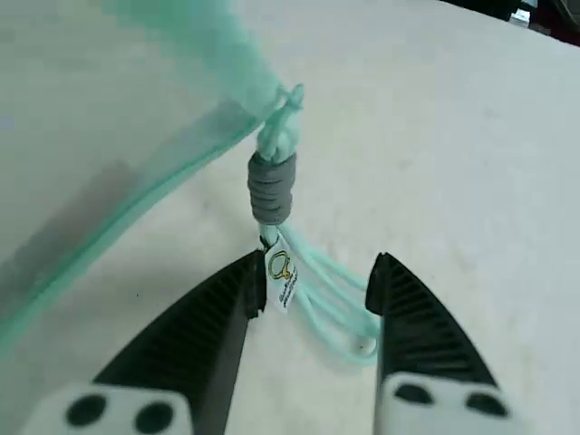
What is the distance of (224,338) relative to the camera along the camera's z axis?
0.104 m

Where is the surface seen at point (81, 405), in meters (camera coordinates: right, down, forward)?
(-0.041, 0.035, 0.076)

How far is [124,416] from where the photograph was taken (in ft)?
0.245

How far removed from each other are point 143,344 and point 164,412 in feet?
0.082

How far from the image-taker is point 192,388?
0.279ft

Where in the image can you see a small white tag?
(284, 276)

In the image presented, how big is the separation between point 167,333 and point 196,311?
0.011m

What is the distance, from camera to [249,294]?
12.4 centimetres

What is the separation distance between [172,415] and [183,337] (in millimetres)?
27

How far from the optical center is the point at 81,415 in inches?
2.93

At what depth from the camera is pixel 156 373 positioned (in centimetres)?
8.8

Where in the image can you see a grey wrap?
(272, 187)

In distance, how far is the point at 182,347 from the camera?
98mm

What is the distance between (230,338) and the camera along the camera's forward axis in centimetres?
10.9

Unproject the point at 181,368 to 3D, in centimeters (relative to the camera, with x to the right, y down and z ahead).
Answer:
(-2.6, 3.3, 9.0)
